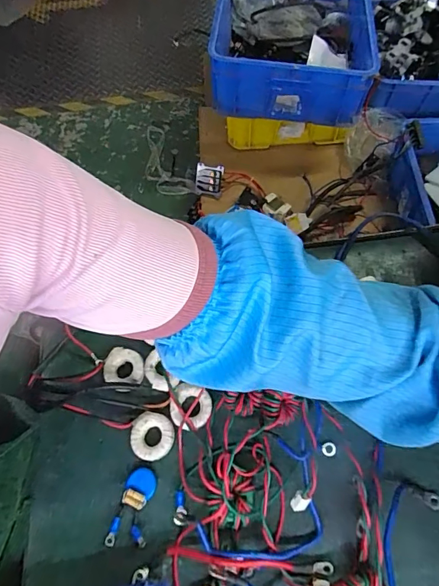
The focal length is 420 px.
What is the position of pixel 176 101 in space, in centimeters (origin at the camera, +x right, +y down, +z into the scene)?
(-16.9, -76.2, 157.2)

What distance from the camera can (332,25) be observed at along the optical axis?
1185 millimetres

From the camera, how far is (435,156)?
1257 millimetres

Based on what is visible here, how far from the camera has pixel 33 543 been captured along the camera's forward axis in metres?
0.442

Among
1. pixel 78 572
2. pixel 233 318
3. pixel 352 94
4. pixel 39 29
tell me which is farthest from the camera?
pixel 39 29

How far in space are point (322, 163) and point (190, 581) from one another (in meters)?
1.161

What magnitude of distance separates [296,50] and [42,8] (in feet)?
4.368

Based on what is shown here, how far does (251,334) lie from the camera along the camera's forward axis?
11.24 inches

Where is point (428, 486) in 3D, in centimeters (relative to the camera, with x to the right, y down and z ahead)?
(20.1, 17.8, 43.4)

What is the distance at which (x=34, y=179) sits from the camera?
19.5cm

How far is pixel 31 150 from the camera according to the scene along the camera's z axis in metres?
0.202

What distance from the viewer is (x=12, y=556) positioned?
1.361ft

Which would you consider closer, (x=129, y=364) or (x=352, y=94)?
(x=129, y=364)

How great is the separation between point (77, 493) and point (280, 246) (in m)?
0.319

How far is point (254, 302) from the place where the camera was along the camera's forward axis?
0.282 meters

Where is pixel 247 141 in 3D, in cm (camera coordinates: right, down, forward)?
(9.6, -51.2, 134.4)

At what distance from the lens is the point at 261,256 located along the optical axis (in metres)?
0.267

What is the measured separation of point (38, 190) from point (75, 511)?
1.161ft

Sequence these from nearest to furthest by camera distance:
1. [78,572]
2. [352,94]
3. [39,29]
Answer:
[78,572]
[352,94]
[39,29]

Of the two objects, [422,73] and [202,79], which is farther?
[202,79]

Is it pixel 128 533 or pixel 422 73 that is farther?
pixel 422 73

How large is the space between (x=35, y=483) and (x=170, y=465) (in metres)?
0.126

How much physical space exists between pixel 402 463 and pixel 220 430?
0.594 ft
